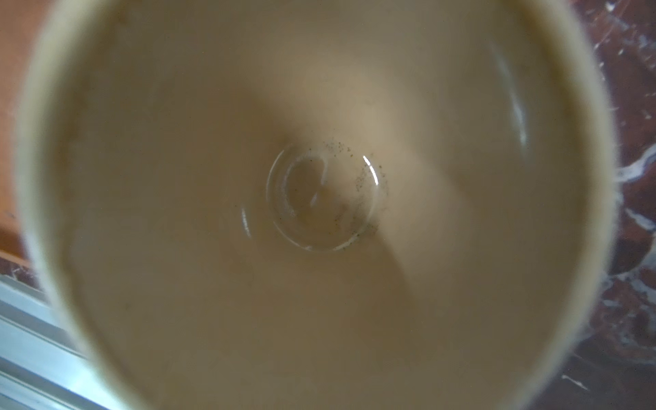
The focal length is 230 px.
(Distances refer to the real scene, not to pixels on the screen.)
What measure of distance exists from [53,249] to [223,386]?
0.131 feet

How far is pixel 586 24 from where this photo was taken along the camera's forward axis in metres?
0.117

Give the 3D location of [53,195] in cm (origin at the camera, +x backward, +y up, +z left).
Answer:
(-3.9, 0.2, 4.4)

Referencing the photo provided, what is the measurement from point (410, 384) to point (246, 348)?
4.2 centimetres

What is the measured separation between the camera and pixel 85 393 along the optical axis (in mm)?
135

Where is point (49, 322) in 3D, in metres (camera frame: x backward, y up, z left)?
(-0.134, -0.063, 0.157)

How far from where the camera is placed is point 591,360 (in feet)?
0.413

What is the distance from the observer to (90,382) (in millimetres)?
135

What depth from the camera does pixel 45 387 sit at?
0.445 ft

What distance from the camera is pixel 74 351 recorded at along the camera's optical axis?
0.134 metres

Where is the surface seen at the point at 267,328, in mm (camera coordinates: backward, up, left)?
(-62, -30, 14)

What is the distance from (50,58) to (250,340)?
62 millimetres

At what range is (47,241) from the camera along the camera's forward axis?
1.49 inches

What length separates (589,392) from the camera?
0.416ft

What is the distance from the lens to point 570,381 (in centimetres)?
12.7
